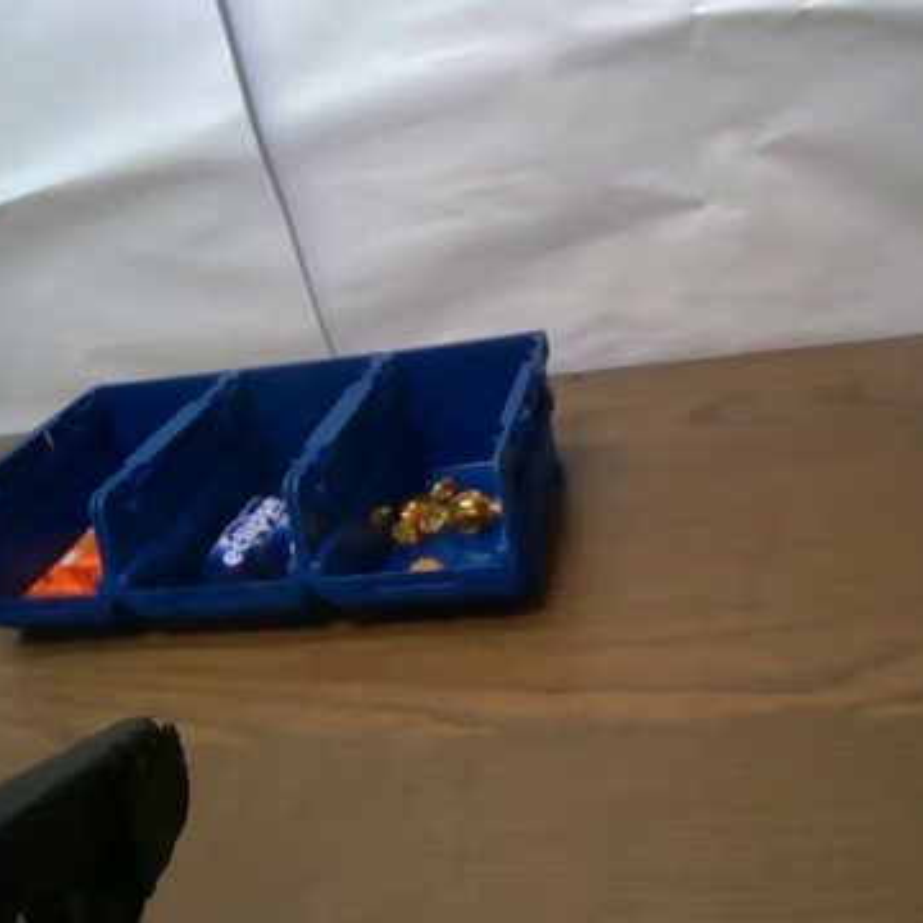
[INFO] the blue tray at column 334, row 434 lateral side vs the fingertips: Left.
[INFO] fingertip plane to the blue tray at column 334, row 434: 29.2 cm.
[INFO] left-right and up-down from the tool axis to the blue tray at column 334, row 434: Left: 12.6 cm / down: 10.5 cm.
